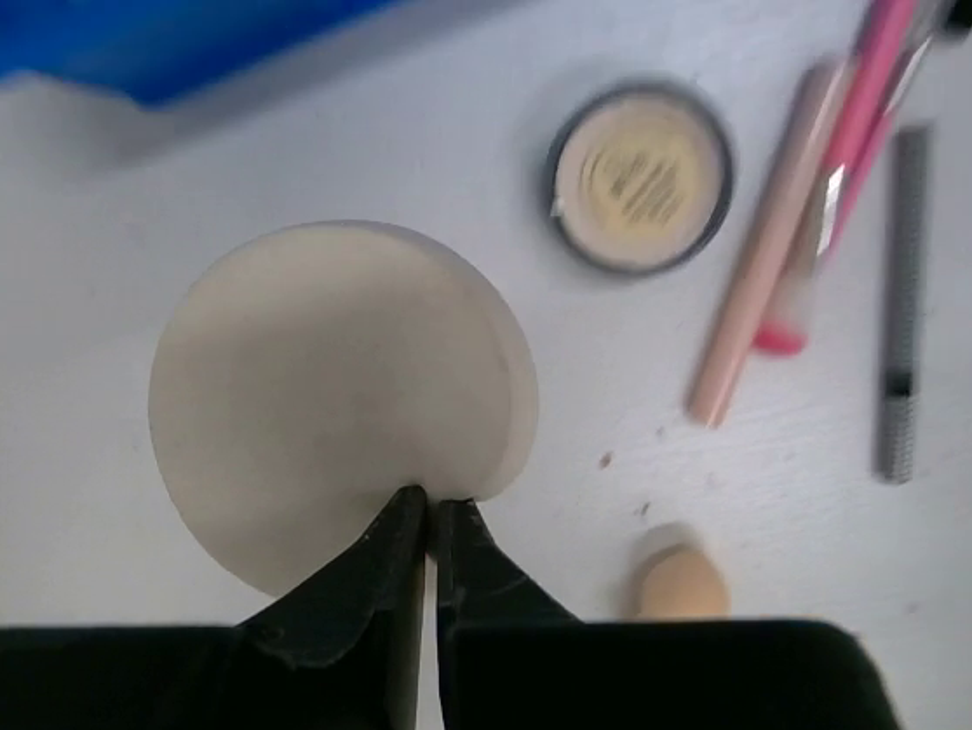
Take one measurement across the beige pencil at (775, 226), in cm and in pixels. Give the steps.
Real size: about 13.0 cm
Edges: (704, 424), (835, 62)
Apparent size = sqrt((835 - 704)^2 + (424 - 62)^2) = 385 px
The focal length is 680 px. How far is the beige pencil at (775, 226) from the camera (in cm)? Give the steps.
Distance from the camera = focal length * real size / apparent size = 680 * 13.0 / 385 = 23.0 cm
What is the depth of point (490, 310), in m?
0.137
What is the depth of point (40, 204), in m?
0.273
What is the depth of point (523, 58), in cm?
23.7
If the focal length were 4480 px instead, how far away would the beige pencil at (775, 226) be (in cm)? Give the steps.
Distance from the camera = focal length * real size / apparent size = 4480 * 13.0 / 385 = 151.3 cm
